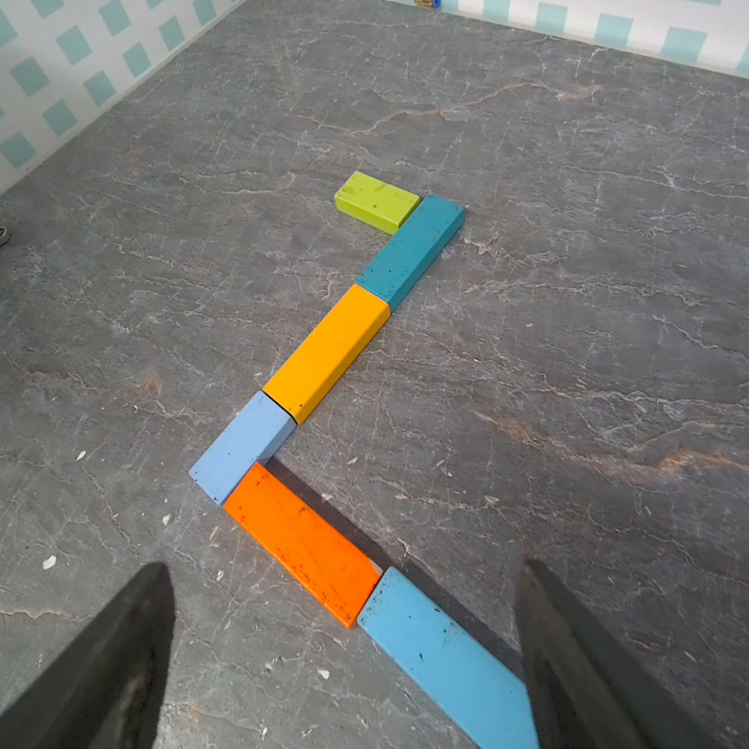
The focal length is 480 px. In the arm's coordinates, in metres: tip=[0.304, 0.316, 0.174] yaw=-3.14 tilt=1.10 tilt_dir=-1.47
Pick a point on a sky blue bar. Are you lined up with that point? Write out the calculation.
Sky blue bar: at (453, 668)
Going straight down, the gripper lands at: (407, 655)
Gap right in the image ~ 0.020 m
Gap up in the image ~ -0.005 m
Image right, in the arm's axes = (cos(yaw), sin(yaw)) = (cos(-3.14), sin(-3.14)) = (-1.000, -0.002)
Image up, in the arm's axes = (-sin(yaw), cos(yaw)) = (0.002, -1.000)
Move = gap right * image right + gap up * image up = 0.020 * (-1.000, -0.002) + (-0.005) * (0.002, -1.000) = (-0.020, 0.005) m
Goal = tip + move = (0.304, 0.316) + (-0.020, 0.005) = (0.284, 0.321) m
Distance to move = sqrt((-0.020)**2 + 0.005**2) = 0.021 m
Lined up (within 0.02 m)? 0.021 >= 0.02, so no
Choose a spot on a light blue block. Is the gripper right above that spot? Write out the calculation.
Light blue block: at (259, 428)
Going straight down, the gripper lands at: (407, 655)
Gap right in the image ~ -0.079 m
Gap up in the image ~ 0.105 m
Image right, in the arm's axes = (cos(yaw), sin(yaw)) = (cos(-3.14), sin(-3.14)) = (-1.000, -0.002)
Image up, in the arm's axes = (-sin(yaw), cos(yaw)) = (0.002, -1.000)
Move = gap right * image right + gap up * image up = -0.079 * (-1.000, -0.002) + 0.105 * (0.002, -1.000) = (0.079, -0.105) m
Goal = tip + move = (0.304, 0.316) + (0.079, -0.105) = (0.383, 0.211) m
Distance to move = sqrt(0.079**2 + (-0.105)**2) = 0.131 m
Lined up (within 0.02 m)? 0.131 >= 0.02, so no
